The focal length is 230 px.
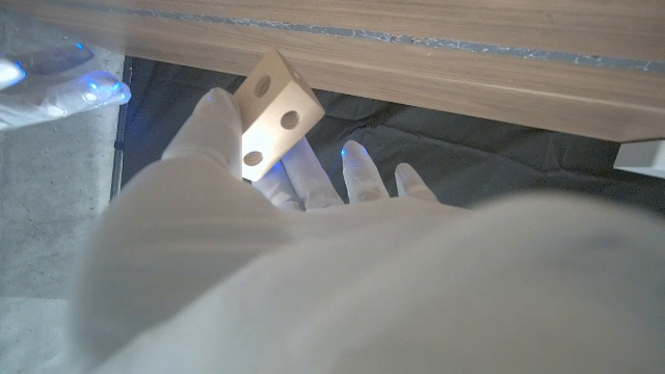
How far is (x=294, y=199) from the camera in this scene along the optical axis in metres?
0.13

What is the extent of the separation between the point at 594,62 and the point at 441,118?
0.28 m

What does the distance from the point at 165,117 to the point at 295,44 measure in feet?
1.89

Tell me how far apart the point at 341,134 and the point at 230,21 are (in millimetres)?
310

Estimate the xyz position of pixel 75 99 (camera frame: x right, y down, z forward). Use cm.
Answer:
(-24.6, -8.4, 22.8)

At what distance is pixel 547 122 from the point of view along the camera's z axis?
1.376 ft

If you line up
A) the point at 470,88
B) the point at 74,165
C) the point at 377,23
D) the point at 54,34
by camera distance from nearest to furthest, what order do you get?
the point at 377,23
the point at 470,88
the point at 54,34
the point at 74,165

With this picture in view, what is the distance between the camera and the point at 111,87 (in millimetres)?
238

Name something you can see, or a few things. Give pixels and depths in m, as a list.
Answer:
- pale wooden block (268,111): 0.106 m

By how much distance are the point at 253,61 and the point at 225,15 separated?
16.7 cm

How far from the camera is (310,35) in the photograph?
320 millimetres

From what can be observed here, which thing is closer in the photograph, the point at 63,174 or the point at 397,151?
the point at 397,151

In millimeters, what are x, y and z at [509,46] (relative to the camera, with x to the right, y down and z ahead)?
(190, -140, 243)

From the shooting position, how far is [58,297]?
76.9 centimetres

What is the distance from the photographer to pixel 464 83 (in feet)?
1.14

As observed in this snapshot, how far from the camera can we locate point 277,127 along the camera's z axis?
11.2 cm

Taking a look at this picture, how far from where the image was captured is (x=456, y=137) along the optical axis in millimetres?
514

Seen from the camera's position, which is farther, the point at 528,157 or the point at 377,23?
the point at 528,157
